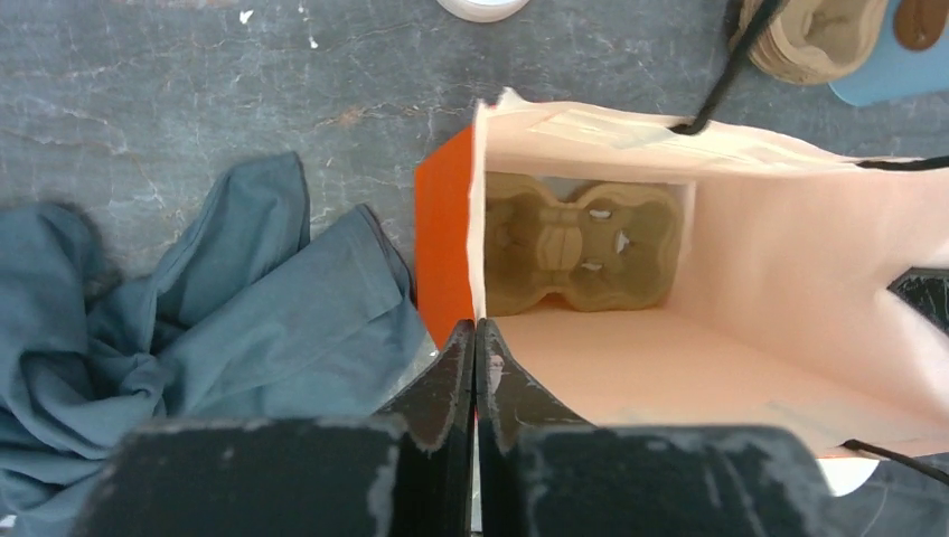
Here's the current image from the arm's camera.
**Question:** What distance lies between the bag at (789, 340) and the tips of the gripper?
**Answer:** 21.8 cm

